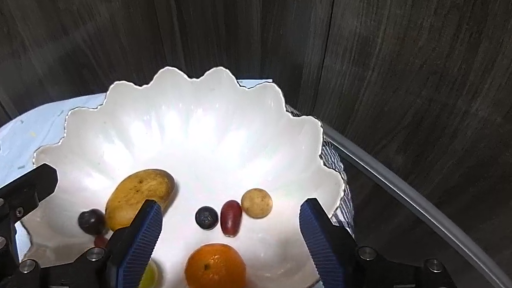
Determine the physical width of the small tan fruit. [m] A rough figure will do. Just the number.
0.03
Of the blueberry and the white scalloped bowl, which is a longer way from the camera?
white scalloped bowl
Camera distance of the dark plum? [m] A rough figure will do. Just the number.
0.20
How far away from the viewer does the yellow mango sit? [m] A rough figure will do. Just the number.
0.21
